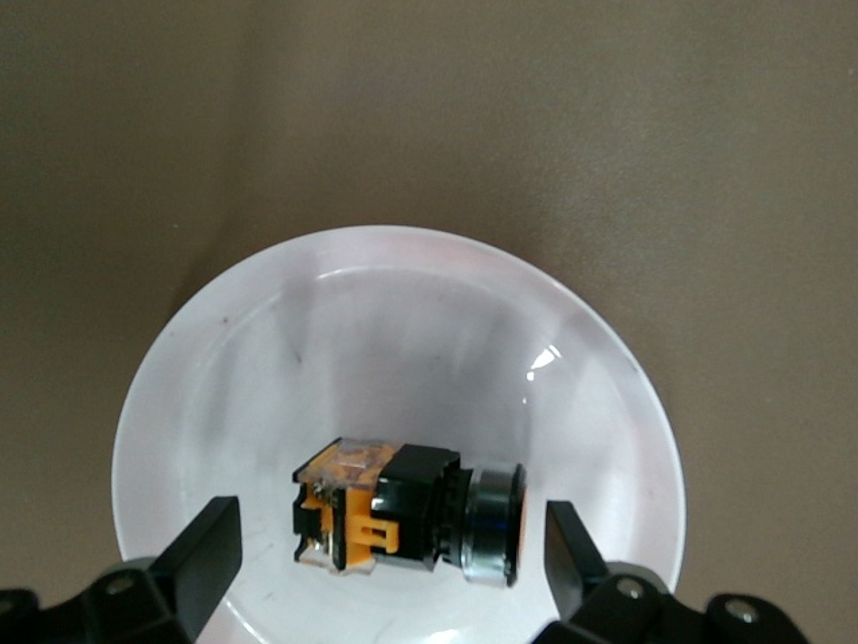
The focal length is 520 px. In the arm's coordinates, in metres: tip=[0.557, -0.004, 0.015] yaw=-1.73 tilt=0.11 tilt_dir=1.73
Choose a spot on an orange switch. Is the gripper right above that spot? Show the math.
Orange switch: at (402, 510)
Where the gripper would land: (398, 513)
Error right in the picture ≈ 0.004 m
Error up in the picture ≈ 0.011 m
Picture right, in the arm's axes = (cos(yaw), sin(yaw)) = (cos(-1.73), sin(-1.73)) = (-0.159, -0.987)
Picture up, in the arm's axes = (-sin(yaw), cos(yaw)) = (0.987, -0.159)
Move = error right × picture right + error up × picture up = 0.004 × (-0.159, -0.987) + 0.011 × (0.987, -0.159) = (0.010, -0.006) m
New position = tip + move = (0.557, -0.004) + (0.010, -0.006) = (0.567, -0.010) m
Distance to move = √(0.010² + (-0.006)²) = 0.012 m
Lined up (within 0.02 m)? 0.012 < 0.02, so yes
